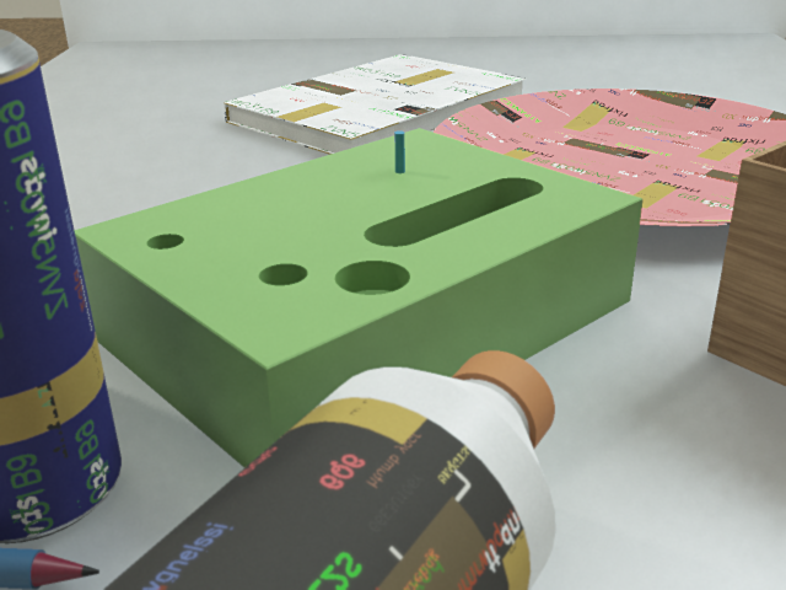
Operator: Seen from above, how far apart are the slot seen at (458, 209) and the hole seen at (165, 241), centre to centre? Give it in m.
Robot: 0.11
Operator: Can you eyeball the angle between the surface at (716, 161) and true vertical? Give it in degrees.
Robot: 90
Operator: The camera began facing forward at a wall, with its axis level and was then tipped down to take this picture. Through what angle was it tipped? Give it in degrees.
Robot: 28
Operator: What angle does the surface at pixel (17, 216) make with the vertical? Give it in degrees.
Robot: 0
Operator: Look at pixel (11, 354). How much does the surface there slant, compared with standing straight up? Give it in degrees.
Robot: 0
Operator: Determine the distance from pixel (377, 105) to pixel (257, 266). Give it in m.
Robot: 0.31
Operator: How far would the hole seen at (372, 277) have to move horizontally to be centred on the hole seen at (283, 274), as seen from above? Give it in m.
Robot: 0.03
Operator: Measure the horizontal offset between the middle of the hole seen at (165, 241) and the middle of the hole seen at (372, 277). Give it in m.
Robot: 0.08
